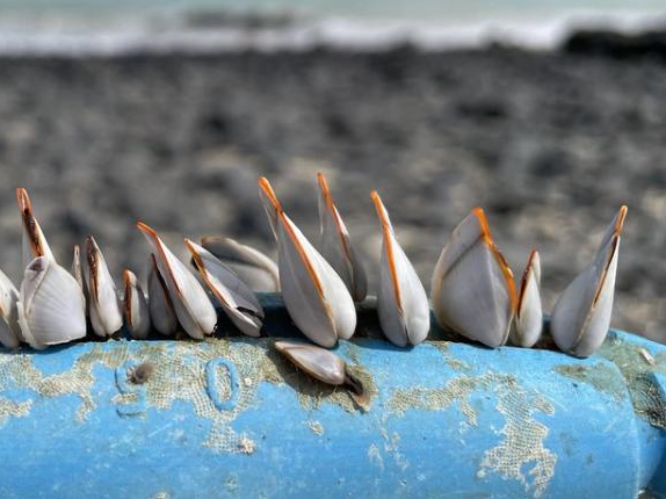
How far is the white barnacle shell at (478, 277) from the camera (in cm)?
34.0
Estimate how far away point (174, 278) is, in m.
0.34
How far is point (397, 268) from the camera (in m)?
0.34
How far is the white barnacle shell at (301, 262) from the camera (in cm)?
33.4
